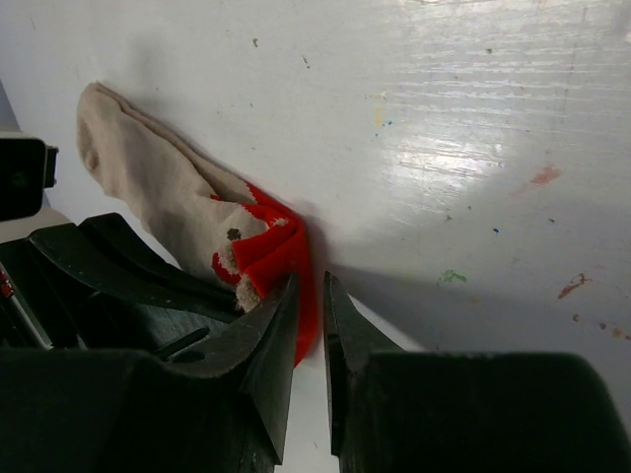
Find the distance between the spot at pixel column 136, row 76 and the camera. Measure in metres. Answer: 0.216 meters
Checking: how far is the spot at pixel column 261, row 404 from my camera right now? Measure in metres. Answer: 0.075 meters
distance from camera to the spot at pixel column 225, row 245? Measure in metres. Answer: 0.172 meters
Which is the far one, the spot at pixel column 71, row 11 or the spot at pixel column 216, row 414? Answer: The spot at pixel column 71, row 11
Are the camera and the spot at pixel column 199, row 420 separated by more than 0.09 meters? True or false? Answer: False
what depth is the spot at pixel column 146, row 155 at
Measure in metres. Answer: 0.220 meters
